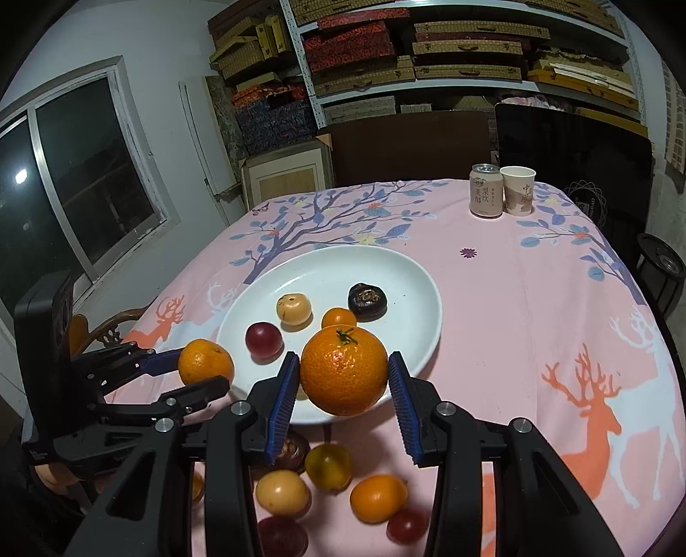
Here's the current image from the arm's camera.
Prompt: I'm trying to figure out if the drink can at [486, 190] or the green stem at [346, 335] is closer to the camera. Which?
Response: The green stem.

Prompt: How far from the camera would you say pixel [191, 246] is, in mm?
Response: 1356 mm.

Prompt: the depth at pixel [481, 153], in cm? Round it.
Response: 103 cm.

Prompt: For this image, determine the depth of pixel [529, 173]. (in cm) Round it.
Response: 37 cm.

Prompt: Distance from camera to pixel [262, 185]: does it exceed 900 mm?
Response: Yes.

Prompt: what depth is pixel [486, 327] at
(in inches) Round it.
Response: 10 in.

